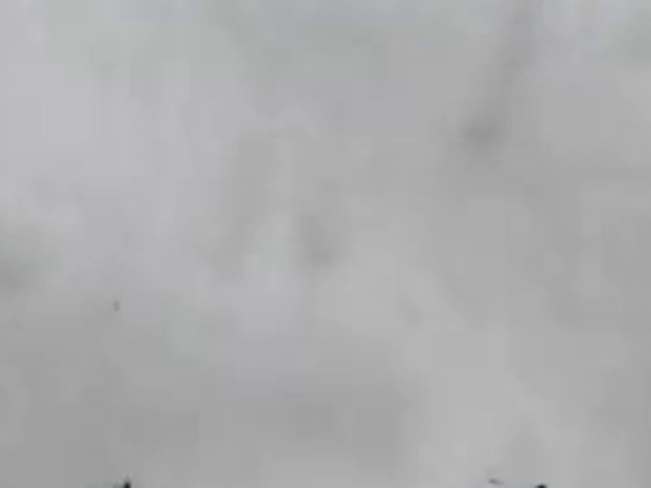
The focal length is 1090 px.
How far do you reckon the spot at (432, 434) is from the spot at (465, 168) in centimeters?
The straight-line distance between the spot at (432, 434) and the spot at (465, 168) is 3.2 cm.
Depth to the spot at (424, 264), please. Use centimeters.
The photo places the spot at (424, 264) at a depth of 13.3 cm.
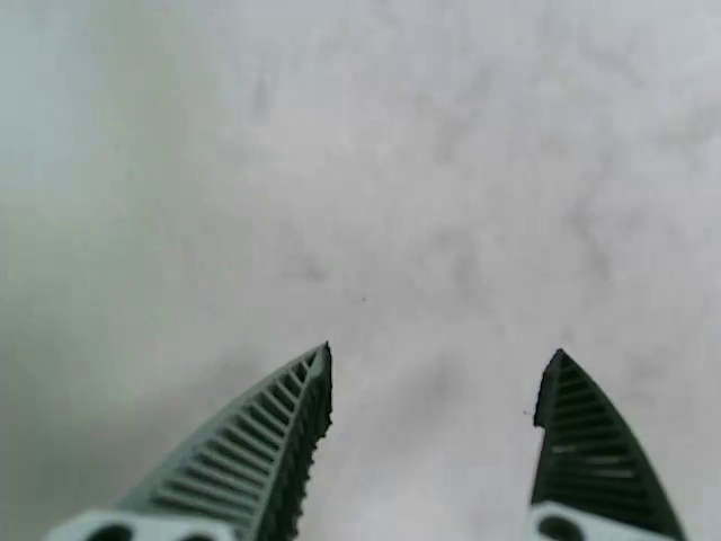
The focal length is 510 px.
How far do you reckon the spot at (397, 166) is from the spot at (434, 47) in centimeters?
The straight-line distance between the spot at (397, 166) and the spot at (434, 47) is 3.1 cm.
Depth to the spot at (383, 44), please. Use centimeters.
The photo places the spot at (383, 44) at a depth of 13.1 cm.
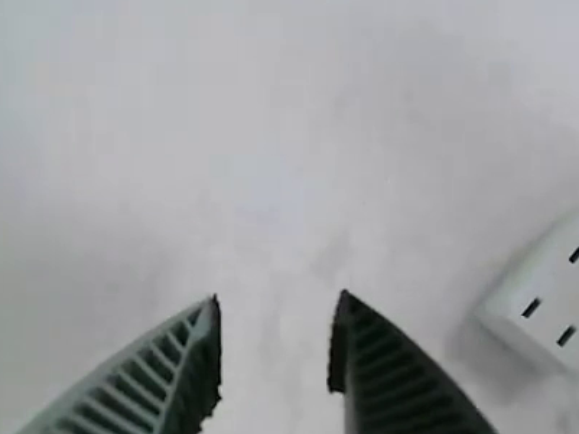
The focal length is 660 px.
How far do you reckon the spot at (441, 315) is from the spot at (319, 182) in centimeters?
The straight-line distance between the spot at (441, 315) and the spot at (319, 182) is 5.3 cm.
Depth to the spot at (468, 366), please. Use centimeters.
The photo places the spot at (468, 366) at a depth of 19.6 cm.
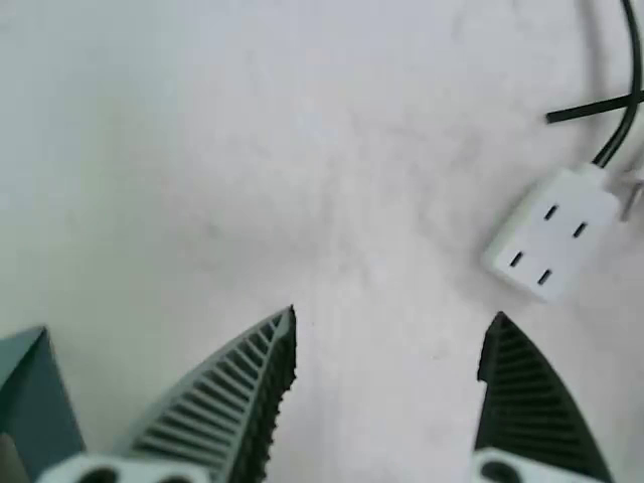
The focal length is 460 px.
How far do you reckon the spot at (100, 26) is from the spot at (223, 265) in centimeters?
The straight-line distance between the spot at (100, 26) and the spot at (223, 265) is 11.8 cm.
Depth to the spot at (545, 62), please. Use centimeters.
The photo places the spot at (545, 62) at a depth of 17.0 cm.
